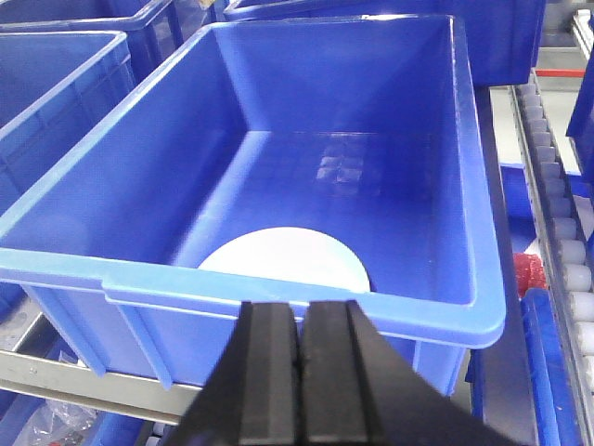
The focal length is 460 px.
[request] As seen in the photo, which lies farther from the camera: point column 39, row 169 or the blue crate at column 464, row 186?
[reply] Point column 39, row 169
[request] As seen in the photo, which lies farther from the camera: point column 84, row 252 or point column 147, row 281?
[reply] Point column 84, row 252
[request] As seen in the photo, which lies farther from the camera: point column 96, row 121 or point column 574, row 301?
[reply] Point column 96, row 121
[request] Give me the depth of point column 202, row 224.
[reply] 22.4 in
[request] What depth would a depth sensor at the camera report for point column 299, row 174?
[reply] 25.1 in
[request] How much distance lies between point column 96, row 121 and the blue crate at column 464, row 186, point to point?
[reply] 18.1 in
